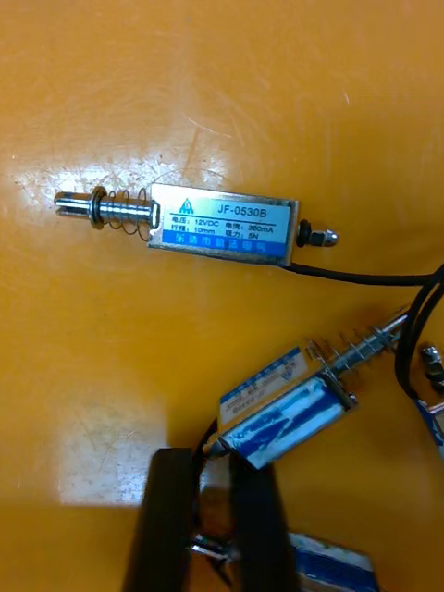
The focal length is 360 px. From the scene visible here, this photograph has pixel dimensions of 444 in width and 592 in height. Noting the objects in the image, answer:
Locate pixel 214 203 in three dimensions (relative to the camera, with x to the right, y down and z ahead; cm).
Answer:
(0.0, -1.7, 7.3)

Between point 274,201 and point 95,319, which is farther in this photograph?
point 95,319

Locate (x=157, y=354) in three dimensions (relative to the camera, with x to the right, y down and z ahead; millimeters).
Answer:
(-15, 18, 99)

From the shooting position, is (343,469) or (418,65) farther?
(343,469)

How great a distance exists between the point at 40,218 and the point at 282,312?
0.067m

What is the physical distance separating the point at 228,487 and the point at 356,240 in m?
0.077

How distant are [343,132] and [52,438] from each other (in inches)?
4.53

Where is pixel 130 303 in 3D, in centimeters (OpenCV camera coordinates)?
(-2.2, 0.4, 9.6)

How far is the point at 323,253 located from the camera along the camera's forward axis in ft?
0.289

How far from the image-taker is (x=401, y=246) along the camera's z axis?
0.282 ft

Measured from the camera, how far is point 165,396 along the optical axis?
0.101 meters

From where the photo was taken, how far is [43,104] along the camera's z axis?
0.087 m

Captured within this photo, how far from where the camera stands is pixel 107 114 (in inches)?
3.38

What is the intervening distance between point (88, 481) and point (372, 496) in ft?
0.275

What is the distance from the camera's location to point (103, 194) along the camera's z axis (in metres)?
0.082

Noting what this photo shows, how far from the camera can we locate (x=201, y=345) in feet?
0.317

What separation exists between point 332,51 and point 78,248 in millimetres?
75

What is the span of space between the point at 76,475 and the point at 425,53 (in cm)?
14.3

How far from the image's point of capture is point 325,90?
0.080 metres

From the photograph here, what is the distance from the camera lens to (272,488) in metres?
0.086
